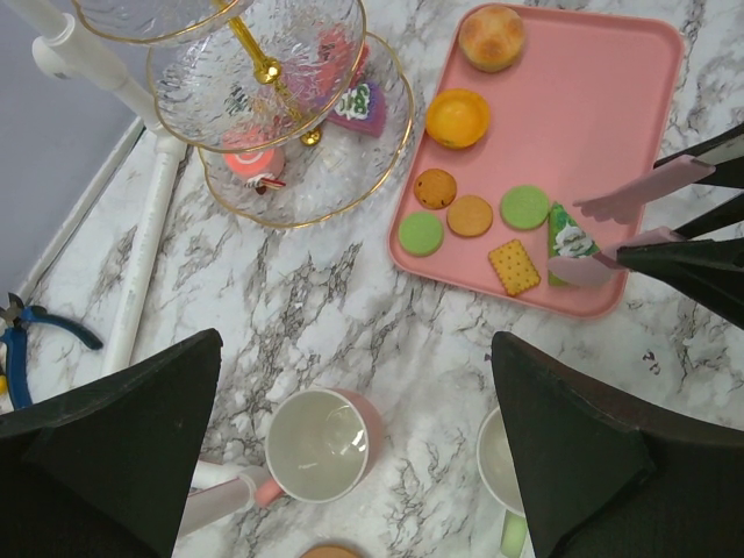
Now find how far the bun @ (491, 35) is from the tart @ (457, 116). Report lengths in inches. Looks like 3.4 in.
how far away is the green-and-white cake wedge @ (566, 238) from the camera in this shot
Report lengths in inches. The camera is 15.5 in from the green-and-white cake wedge @ (566, 238).
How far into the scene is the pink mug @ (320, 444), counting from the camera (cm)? The pink mug @ (320, 444) sits about 41.3 cm away.
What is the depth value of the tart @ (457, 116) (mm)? Looks like 449 mm.
